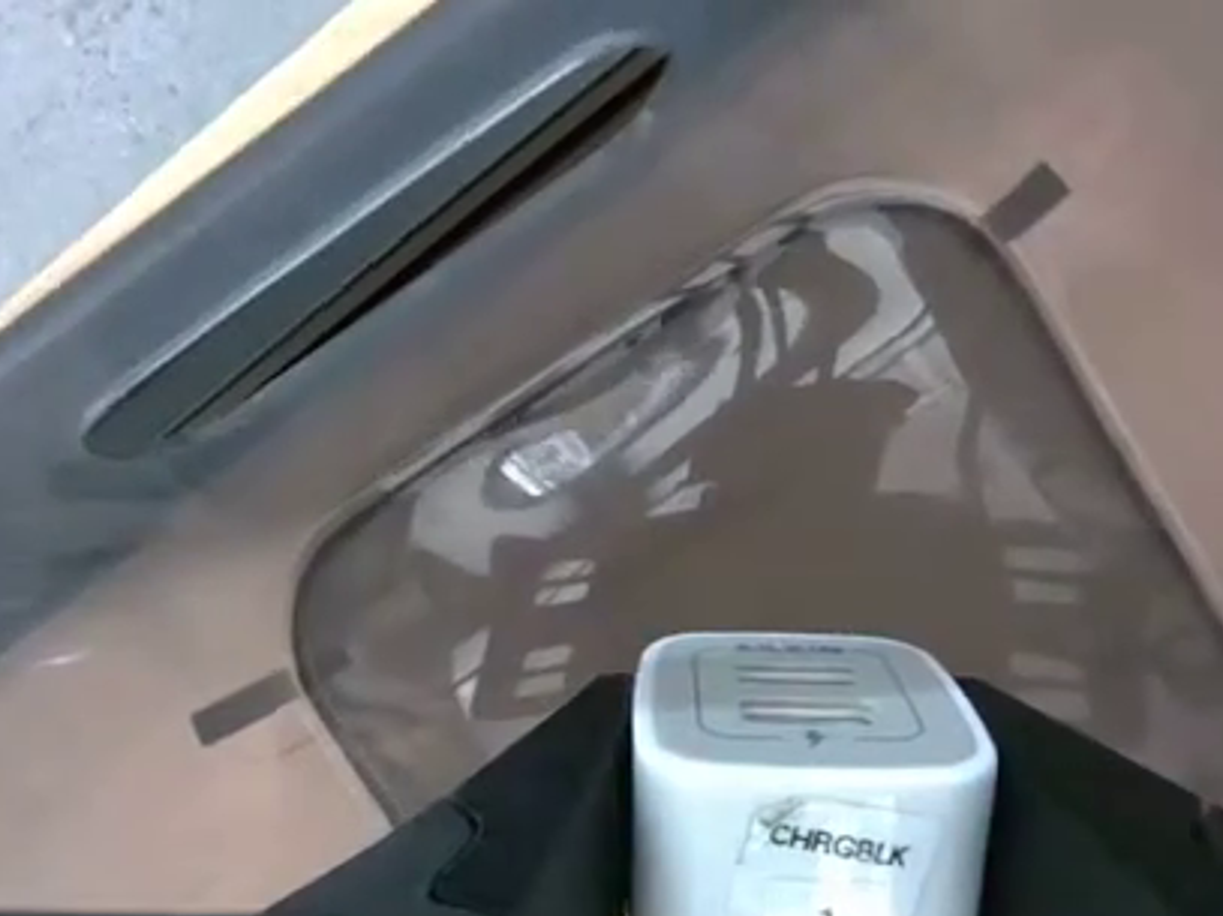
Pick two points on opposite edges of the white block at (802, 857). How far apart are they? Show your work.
Real span ≈ 3.0 cm
Endpoints: (632, 857), (984, 857)
Apparent span = 984 − 632 = 352 px
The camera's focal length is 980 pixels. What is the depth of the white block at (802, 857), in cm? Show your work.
Depth = focal length × real span / apparent span = 980 × 3.0 / 352 = 8.4 cm
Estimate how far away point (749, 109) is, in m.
0.127
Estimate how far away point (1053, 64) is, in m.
0.127
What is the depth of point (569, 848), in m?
0.072
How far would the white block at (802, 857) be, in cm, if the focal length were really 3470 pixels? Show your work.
Depth = focal length × real span / apparent span = 3470 × 3.0 / 352 = 29.6 cm
